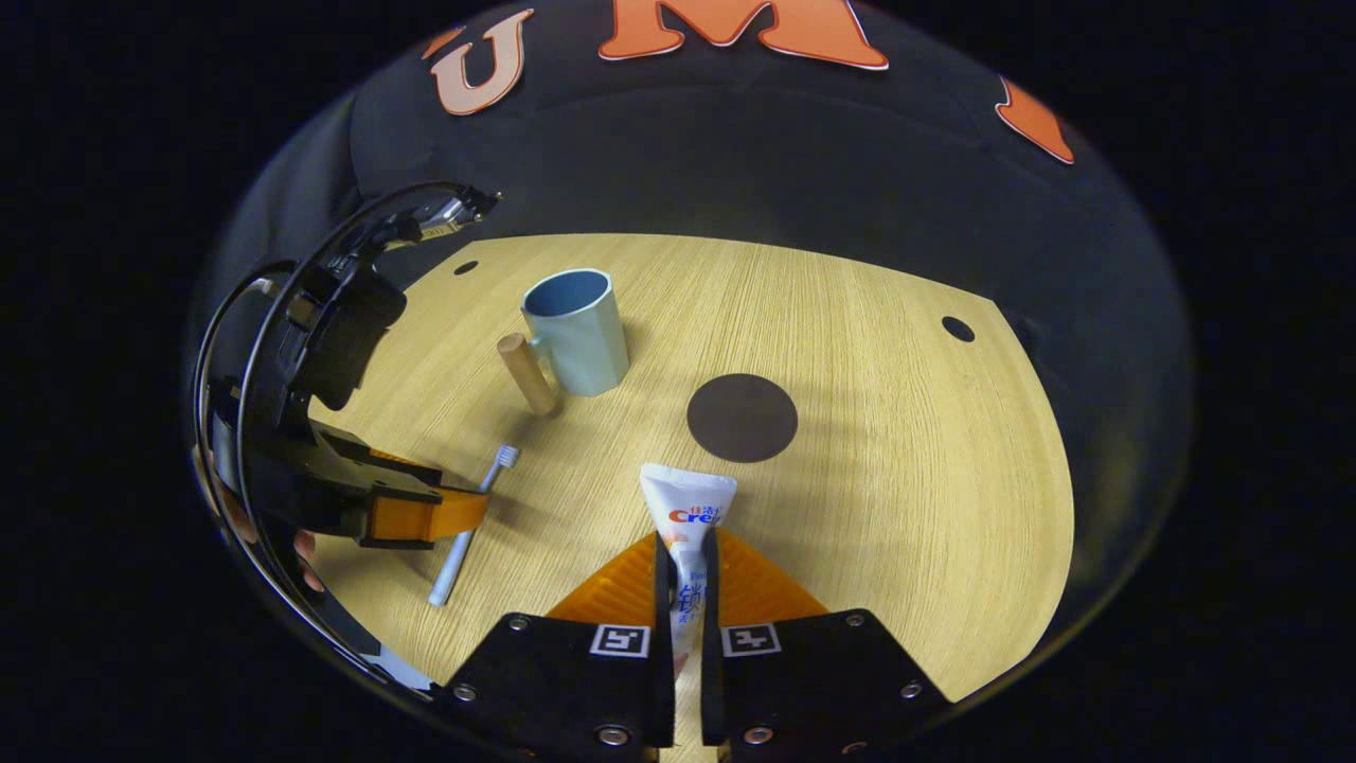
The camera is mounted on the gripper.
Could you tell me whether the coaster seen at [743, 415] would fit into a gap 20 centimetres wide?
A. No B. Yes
B.
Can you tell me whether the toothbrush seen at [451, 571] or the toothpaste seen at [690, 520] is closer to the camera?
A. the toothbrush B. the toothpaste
B.
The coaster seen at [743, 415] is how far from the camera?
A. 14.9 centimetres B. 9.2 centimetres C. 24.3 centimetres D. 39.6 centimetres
C.
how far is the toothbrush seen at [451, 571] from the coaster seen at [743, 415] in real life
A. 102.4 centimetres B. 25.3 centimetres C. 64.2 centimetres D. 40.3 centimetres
B.
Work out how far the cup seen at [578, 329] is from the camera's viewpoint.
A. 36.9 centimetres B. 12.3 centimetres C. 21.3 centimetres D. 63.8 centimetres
C.
